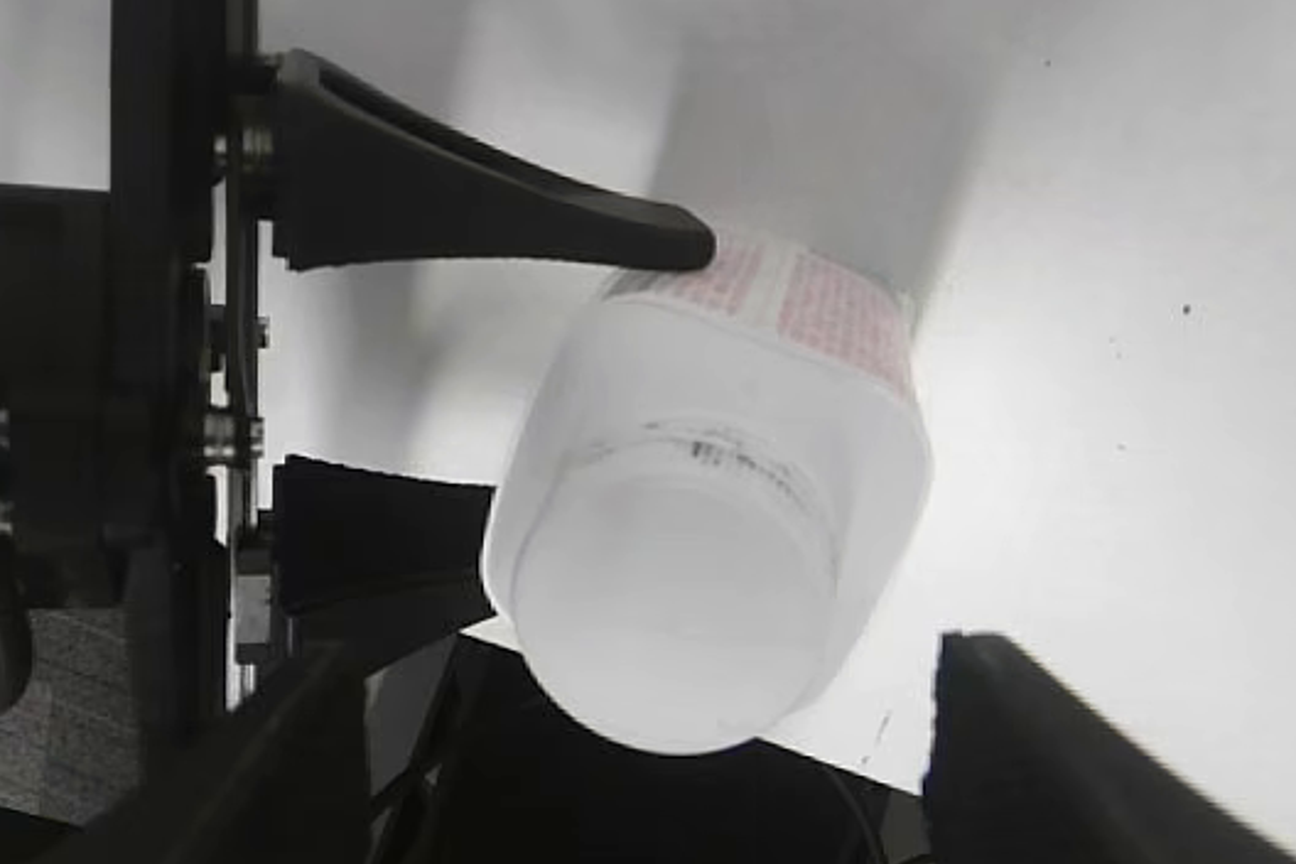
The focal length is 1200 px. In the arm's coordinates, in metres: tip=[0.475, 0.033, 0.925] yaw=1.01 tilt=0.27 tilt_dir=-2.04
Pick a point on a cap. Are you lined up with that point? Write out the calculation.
Cap: pixel (695, 597)
Going straight down, the gripper lands at: (701, 608)
Offset right in the picture: about -0.001 m
Offset up in the picture: about 0.002 m
Picture right, in the arm's axes = (cos(yaw), sin(yaw)) = (cos(1.01), sin(1.01)) = (0.532, 0.847)
Picture up, in the arm's axes = (-sin(yaw), cos(yaw)) = (-0.847, 0.532)
Move = offset right * picture right + offset up * picture up = -0.001 * (0.532, 0.847) + 0.002 * (-0.847, 0.532) = (-0.002, 0.000) m
Goal = tip + move = (0.475, 0.033) + (-0.002, 0.000) = (0.473, 0.033) m
Distance to move = sqrt((-0.002)^2 + 0.000^2) = 0.002 m
Lined up (within 0.02 m)? 0.002 < 0.02, so yes
